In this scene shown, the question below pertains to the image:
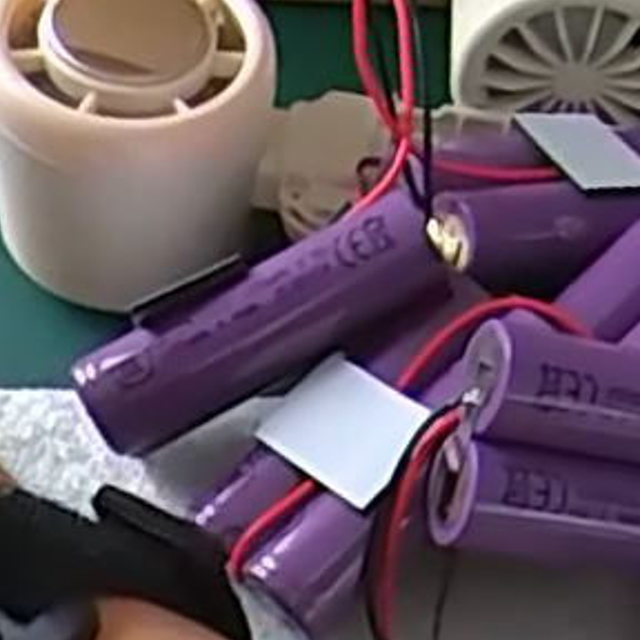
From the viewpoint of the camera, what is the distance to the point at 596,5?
0.30 m

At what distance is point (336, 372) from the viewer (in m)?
0.26

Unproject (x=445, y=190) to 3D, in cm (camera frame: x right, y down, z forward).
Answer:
(2.3, -2.4, 27.4)

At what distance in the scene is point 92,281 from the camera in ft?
1.03

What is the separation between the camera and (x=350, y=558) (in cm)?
24.0

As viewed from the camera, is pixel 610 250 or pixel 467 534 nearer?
pixel 467 534

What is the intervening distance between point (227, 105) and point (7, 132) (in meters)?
0.04

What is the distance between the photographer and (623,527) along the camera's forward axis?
0.23 m

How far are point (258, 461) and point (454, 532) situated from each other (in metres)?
0.04

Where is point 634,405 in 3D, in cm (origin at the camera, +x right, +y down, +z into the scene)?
(4.9, 1.3, 22.6)

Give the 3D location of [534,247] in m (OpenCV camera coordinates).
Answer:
(0.041, -0.014, 0.279)

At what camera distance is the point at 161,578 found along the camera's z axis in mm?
197

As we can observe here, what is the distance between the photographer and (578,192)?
0.28m

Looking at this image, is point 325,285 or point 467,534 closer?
point 467,534

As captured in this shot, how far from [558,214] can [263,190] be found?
6.3 cm

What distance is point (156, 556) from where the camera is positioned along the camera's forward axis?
199 mm

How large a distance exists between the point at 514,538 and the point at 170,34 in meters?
0.13

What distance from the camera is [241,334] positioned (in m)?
0.25

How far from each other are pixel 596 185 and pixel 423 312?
0.166ft
